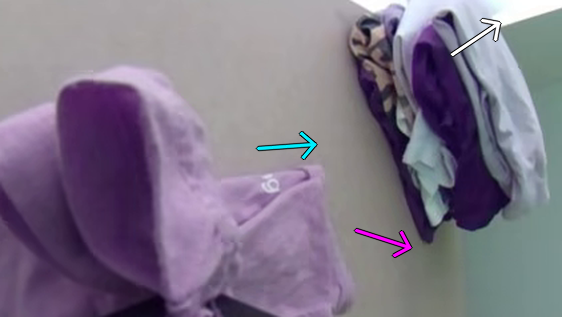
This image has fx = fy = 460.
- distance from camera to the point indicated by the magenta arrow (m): 0.625
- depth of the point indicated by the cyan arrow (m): 0.495
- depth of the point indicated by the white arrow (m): 0.998
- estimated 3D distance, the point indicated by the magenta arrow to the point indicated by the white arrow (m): 0.682
